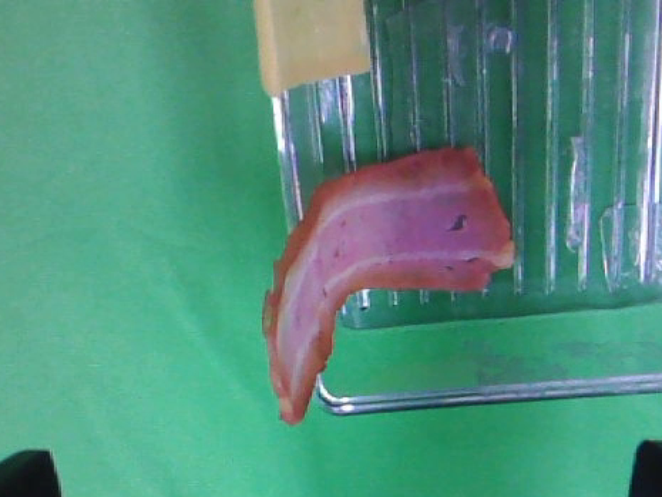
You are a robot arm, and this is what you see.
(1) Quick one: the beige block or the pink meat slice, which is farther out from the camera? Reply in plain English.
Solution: Of the pink meat slice and the beige block, the more distant from the viewpoint is the pink meat slice.
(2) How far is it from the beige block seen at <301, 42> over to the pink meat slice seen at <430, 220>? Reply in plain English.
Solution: The distance from the beige block seen at <301, 42> to the pink meat slice seen at <430, 220> is 0.074 m.
